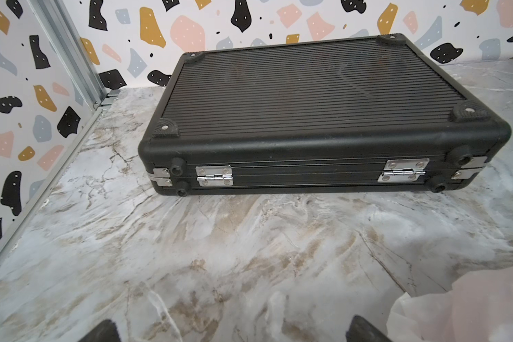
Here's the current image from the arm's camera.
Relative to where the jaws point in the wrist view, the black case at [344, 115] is 0.059 metres up.
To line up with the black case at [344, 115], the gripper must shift right.
